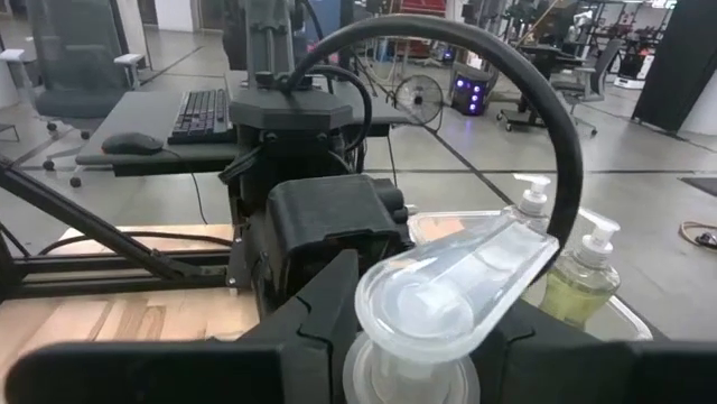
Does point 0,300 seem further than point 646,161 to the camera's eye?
No

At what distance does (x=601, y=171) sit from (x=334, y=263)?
4375 millimetres

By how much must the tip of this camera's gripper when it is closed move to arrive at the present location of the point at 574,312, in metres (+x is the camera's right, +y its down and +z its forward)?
(0.210, 0.095, 0.259)

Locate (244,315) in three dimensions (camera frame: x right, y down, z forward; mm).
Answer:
(-169, 168, 535)

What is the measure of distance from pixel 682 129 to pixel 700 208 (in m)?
2.422

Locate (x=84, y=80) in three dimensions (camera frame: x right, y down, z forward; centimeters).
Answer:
(-213.8, -94.7, 279.7)

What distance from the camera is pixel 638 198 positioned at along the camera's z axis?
3.224 metres

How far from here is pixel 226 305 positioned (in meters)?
0.551

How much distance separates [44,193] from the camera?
472mm

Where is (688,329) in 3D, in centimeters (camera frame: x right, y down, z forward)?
(170.0, 65.6, 185.3)

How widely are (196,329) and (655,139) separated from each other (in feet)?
19.677

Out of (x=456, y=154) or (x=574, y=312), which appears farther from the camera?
(x=456, y=154)

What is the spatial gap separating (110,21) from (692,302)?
172.04 inches

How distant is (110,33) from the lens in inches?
110.40

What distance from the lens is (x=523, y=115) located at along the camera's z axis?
5.110 meters

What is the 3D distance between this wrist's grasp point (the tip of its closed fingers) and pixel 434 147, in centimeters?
416.4

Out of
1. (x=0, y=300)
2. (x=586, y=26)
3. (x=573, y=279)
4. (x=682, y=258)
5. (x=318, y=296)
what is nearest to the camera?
(x=318, y=296)

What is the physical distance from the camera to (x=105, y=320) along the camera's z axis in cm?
51.1

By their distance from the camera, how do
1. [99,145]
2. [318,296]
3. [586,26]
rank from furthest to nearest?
1. [586,26]
2. [99,145]
3. [318,296]

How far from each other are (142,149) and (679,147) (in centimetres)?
582.9

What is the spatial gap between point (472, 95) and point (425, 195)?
2.745 m

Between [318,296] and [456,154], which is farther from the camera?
[456,154]

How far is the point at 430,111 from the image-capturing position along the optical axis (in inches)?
190.81

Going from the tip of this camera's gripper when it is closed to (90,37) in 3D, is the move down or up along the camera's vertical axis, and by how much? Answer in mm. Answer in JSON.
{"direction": "up", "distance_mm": 1281}

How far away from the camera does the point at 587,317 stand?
1.222 ft

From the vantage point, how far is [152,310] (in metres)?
0.533

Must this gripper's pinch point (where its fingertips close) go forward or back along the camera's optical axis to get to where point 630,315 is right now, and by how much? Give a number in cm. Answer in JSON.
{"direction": "forward", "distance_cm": 27.5}
